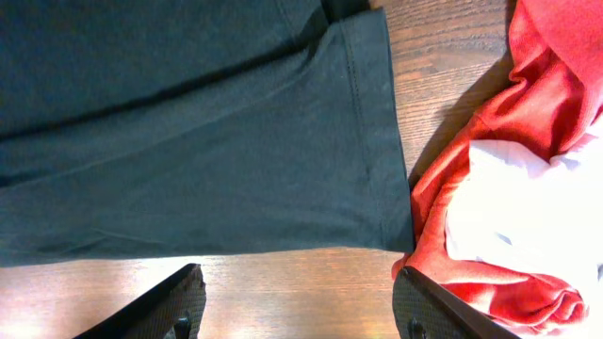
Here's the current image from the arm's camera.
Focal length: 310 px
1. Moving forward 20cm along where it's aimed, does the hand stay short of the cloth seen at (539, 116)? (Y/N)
N
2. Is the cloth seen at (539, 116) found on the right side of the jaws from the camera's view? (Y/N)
Y
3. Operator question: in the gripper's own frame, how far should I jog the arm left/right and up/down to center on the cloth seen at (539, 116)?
13.6cm to the right; 2.7cm up
